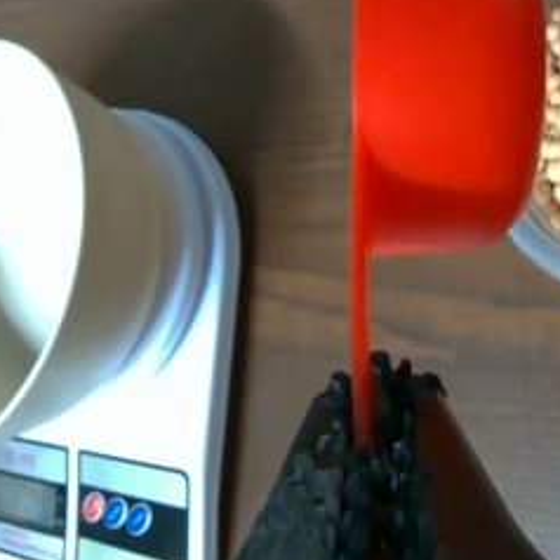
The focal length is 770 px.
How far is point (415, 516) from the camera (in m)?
0.065
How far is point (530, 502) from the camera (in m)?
0.268
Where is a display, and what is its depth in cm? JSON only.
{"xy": [20, 500], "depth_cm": 36.4}
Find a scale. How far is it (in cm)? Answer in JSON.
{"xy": [92, 511], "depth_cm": 34.0}
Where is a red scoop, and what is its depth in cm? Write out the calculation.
Location: (448, 17)
Edges: (354, 169), (533, 171)
Span in pixels = √((533 − 354)² + (171 − 169)²) = 179 px
Actual span ≈ 2.5 cm
Depth = focal length × actual span / span in pixels = 770 × 2.5 / 179 = 10.8 cm
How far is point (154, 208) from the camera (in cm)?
30.9
